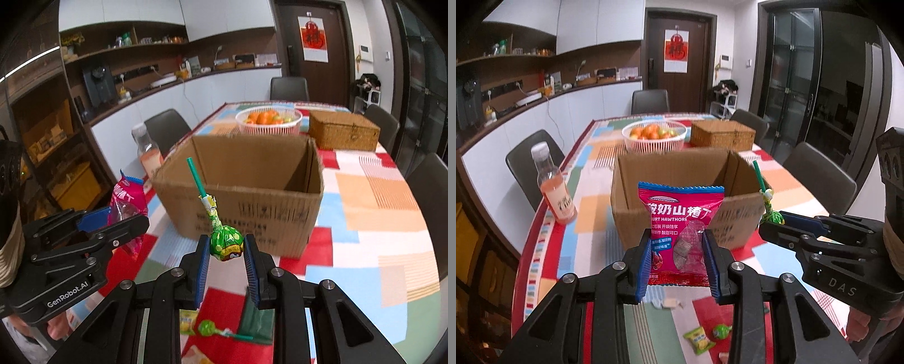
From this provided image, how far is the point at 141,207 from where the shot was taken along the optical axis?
0.134m

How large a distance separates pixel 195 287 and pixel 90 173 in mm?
1213

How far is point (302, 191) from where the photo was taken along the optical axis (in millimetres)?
326

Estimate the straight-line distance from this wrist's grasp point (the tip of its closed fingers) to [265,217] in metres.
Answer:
0.091

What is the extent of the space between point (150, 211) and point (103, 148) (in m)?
0.733

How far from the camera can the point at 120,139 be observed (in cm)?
92.0

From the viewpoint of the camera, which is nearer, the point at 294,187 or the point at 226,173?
the point at 294,187

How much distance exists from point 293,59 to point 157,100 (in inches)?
71.52

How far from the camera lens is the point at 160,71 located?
62.02 inches

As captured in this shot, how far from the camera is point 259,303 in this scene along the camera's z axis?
2.61 inches

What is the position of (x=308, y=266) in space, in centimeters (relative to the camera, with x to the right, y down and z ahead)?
(13.7, 12.2, 24.9)

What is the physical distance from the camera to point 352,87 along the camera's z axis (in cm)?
144.8

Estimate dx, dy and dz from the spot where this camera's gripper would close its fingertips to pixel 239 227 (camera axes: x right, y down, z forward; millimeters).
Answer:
(17, 13, 114)

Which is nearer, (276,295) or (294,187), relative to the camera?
(276,295)

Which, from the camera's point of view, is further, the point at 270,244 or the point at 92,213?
the point at 270,244

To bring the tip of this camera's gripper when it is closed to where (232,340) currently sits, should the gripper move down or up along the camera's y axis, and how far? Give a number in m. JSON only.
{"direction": "down", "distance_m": 0.175}

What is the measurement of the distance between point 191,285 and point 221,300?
207 millimetres

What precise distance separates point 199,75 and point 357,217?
206.6 cm

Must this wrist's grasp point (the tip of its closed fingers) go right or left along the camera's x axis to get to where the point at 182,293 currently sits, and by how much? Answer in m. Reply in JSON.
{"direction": "left", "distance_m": 0.021}

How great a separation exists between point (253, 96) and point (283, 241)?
197.6 cm

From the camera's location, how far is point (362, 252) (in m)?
0.233

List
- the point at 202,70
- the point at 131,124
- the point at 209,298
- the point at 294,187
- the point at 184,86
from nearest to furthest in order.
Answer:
1. the point at 209,298
2. the point at 294,187
3. the point at 131,124
4. the point at 184,86
5. the point at 202,70

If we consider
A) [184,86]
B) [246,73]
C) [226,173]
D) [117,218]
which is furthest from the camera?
[246,73]

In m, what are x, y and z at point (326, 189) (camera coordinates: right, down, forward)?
(0.242, -0.010, 0.369)

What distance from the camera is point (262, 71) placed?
1541mm

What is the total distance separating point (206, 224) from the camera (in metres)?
0.266

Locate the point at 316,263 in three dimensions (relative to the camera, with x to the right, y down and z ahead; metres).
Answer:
(0.152, 0.119, 0.248)
